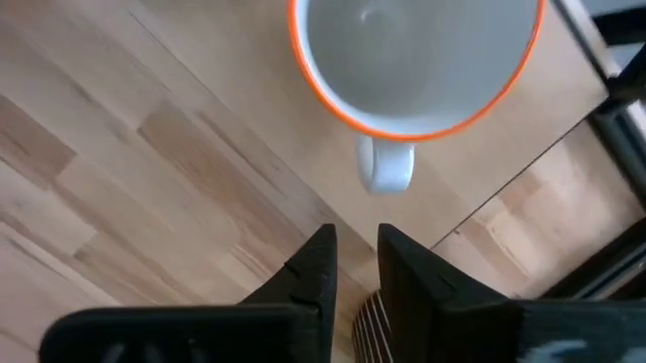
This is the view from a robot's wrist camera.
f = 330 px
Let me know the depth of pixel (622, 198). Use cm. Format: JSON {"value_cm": 30.2}
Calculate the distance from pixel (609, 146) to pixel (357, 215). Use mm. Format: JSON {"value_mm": 230}
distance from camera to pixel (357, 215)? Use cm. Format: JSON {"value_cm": 23.8}
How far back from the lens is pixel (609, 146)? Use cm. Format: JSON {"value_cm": 27.9}
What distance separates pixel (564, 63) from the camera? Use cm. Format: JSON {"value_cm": 21.9}
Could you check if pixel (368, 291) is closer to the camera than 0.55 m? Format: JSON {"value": true}
